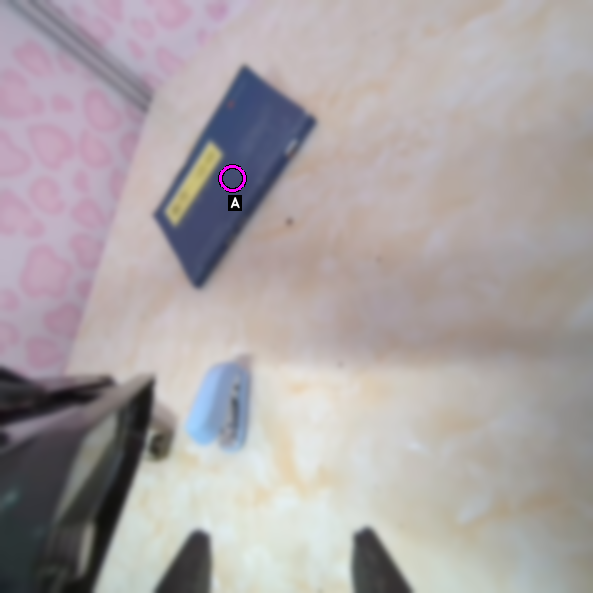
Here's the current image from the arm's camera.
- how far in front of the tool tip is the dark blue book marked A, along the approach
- 0.35 metres along the approach axis.
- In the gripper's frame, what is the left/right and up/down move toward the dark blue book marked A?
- You'd go 0.04 metres left and 0.05 metres up.
